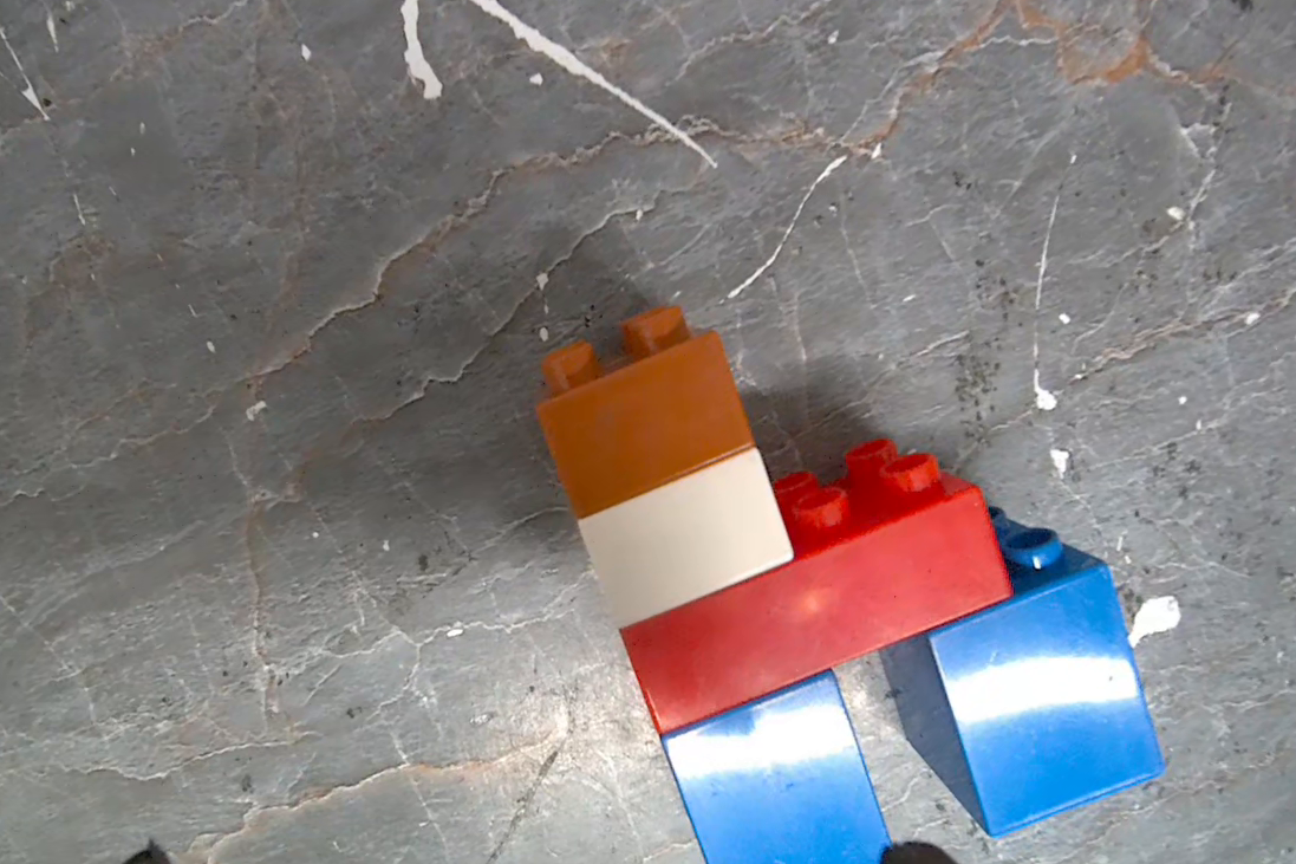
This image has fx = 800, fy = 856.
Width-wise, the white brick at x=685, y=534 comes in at 18 millimeters.
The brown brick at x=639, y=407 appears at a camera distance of 127 millimeters.
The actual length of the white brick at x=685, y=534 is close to 31 millimeters.
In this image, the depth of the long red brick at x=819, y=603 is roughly 131 millimeters.
